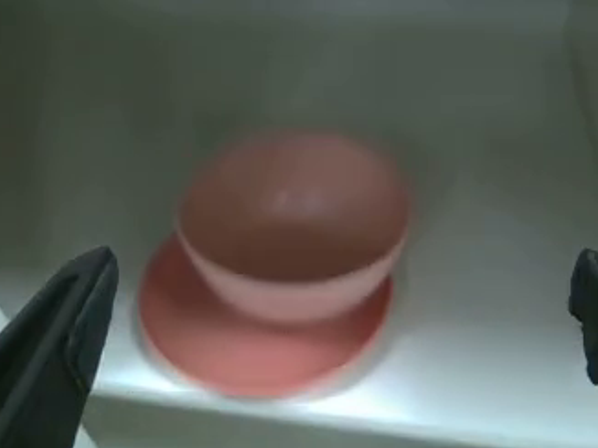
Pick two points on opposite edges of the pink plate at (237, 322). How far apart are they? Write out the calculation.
Physical size ≈ 14.9 cm
Edge pixels: (139, 304), (365, 347)
Apparent size = √((365 − 139)² + (347 − 304)²) = 230 px
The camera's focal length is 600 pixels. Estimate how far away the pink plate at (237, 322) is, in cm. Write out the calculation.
Distance = focal length × physical size ÷ apparent size = 600 × 14.9 ÷ 230 = 38.9 cm
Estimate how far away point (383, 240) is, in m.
0.38
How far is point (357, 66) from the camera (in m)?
0.57
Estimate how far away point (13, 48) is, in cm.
60.4
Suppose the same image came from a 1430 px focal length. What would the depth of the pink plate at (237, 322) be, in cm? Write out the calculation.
Distance = focal length × physical size ÷ apparent size = 1430 × 14.9 ÷ 230 = 92.6 cm
